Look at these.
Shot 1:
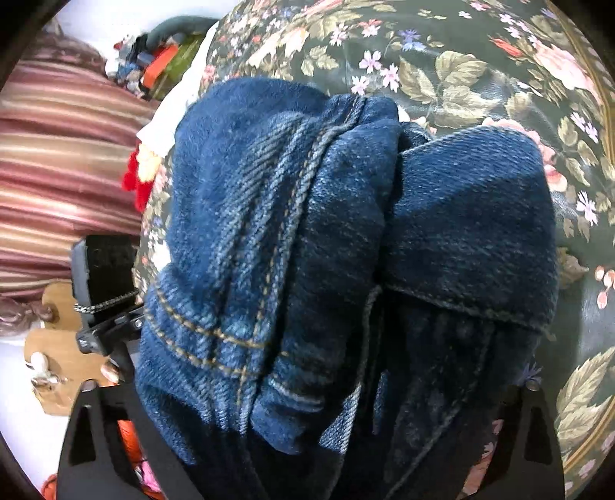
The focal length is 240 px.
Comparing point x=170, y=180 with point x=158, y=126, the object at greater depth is point x=158, y=126.
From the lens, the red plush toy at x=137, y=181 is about fifty-one centimetres away.
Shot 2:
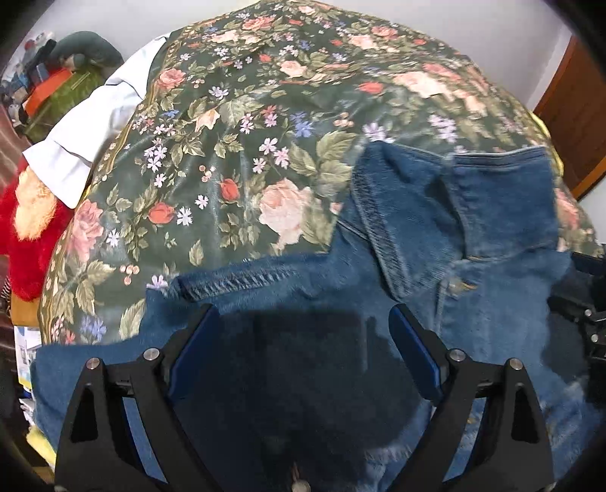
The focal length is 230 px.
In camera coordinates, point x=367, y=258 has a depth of fifteen centimetres.
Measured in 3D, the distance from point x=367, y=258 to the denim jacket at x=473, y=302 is nine centimetres.
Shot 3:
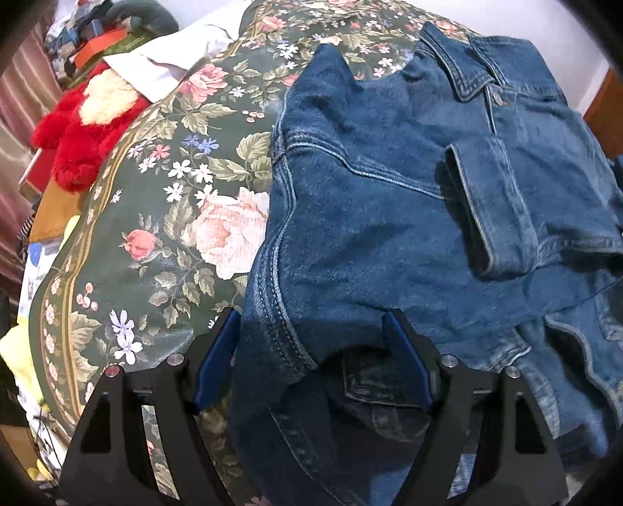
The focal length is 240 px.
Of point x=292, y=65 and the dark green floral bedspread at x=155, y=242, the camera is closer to the dark green floral bedspread at x=155, y=242.
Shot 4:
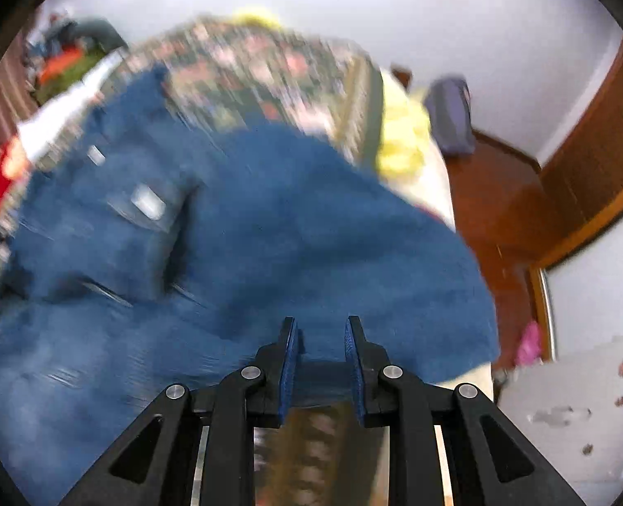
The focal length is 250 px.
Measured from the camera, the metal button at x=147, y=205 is fourteen centimetres away.
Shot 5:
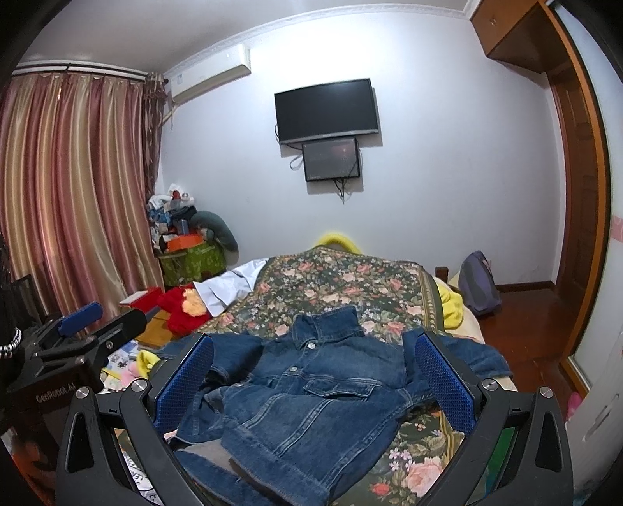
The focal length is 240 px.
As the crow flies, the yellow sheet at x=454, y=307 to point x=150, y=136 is two hundred sixty-seven centimetres.
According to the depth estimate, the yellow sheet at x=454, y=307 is sixty-five centimetres from the camera.
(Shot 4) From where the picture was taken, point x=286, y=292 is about fifteen centimetres away.
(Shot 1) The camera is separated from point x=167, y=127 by forty-six centimetres.
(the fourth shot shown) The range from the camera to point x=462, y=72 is ninety-five centimetres.
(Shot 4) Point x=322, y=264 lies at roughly sixteen centimetres from the camera.
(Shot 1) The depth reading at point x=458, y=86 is seven centimetres.
